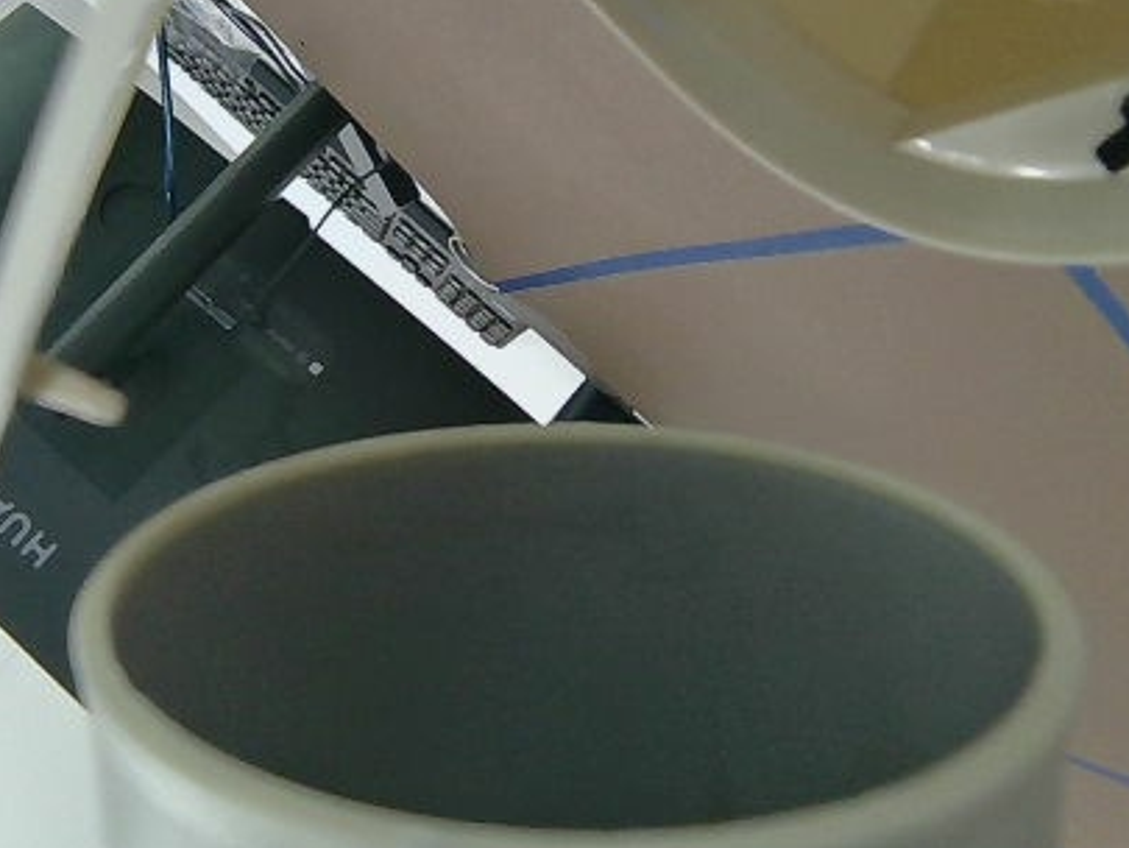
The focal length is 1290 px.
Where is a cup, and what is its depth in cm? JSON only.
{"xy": [486, 687], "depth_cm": 14.7}
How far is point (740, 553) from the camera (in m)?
0.146
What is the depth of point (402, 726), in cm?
14.3
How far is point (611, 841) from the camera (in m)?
0.080
